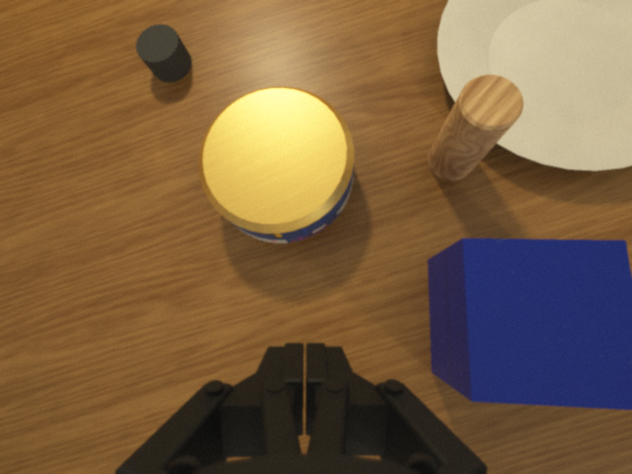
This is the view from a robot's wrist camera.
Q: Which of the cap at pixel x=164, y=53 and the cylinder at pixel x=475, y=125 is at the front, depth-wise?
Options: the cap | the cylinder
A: the cylinder
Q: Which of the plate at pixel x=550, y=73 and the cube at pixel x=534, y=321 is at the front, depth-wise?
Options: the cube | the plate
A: the cube
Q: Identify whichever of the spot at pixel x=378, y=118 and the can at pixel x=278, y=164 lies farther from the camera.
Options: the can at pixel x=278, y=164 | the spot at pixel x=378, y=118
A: the spot at pixel x=378, y=118
